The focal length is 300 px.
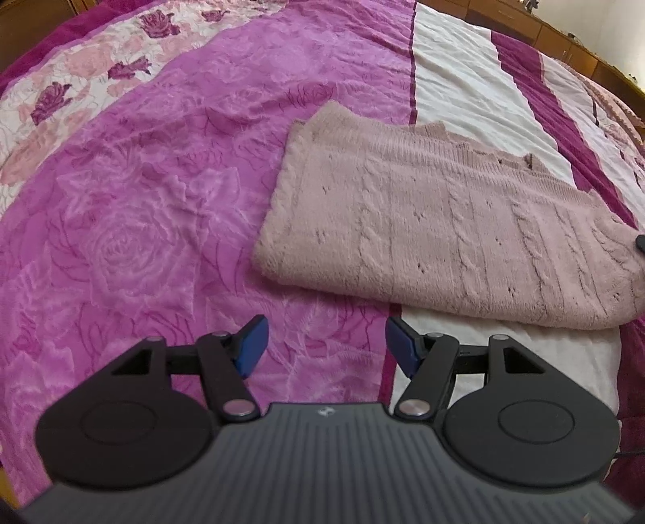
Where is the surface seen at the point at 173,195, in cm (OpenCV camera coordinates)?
(-13.0, -4.4, 22.7)

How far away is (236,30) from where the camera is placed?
0.520m

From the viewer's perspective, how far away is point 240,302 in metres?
0.181

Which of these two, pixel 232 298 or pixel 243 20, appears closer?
pixel 232 298

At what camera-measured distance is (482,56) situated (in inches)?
25.51

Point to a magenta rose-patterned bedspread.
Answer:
[133,226]

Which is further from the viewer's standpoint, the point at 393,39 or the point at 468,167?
the point at 393,39

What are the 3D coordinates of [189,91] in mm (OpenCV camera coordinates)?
(-190, -216, 342)

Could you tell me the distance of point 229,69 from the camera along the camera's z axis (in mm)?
389

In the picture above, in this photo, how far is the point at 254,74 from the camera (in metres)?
0.377

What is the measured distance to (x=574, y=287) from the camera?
204mm

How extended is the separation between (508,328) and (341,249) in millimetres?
144

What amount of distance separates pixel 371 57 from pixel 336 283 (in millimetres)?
512

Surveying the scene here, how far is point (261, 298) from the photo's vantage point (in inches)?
7.34

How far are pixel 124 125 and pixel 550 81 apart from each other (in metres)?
1.125

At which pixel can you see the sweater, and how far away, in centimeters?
[444, 238], 22.4 centimeters

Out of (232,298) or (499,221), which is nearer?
(232,298)

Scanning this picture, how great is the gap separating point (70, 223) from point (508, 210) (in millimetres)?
417

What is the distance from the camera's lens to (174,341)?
0.533 ft
